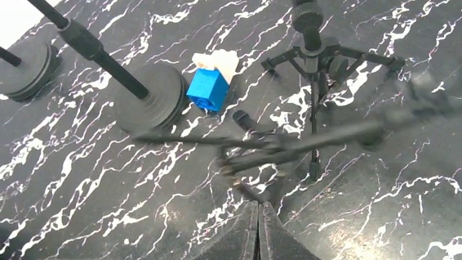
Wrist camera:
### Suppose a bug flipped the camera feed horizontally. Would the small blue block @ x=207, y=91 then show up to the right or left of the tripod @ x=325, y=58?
right

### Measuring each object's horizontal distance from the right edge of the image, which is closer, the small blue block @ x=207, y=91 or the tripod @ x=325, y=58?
the tripod

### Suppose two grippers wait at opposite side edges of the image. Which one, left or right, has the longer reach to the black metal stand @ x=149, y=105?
right

